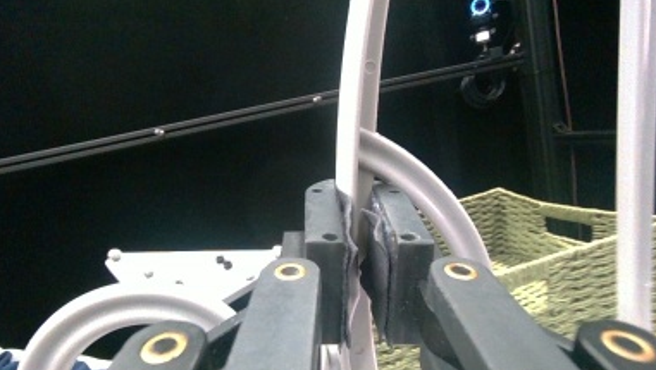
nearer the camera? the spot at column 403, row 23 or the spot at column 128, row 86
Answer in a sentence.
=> It looks like the spot at column 128, row 86 is nearer.
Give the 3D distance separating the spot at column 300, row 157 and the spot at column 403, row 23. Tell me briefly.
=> 558 millimeters
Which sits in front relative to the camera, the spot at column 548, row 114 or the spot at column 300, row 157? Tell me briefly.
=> The spot at column 300, row 157, I think.
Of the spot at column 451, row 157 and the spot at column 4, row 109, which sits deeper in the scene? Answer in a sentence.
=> That's the spot at column 451, row 157.
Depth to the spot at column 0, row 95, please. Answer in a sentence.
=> It's 903 millimeters away.
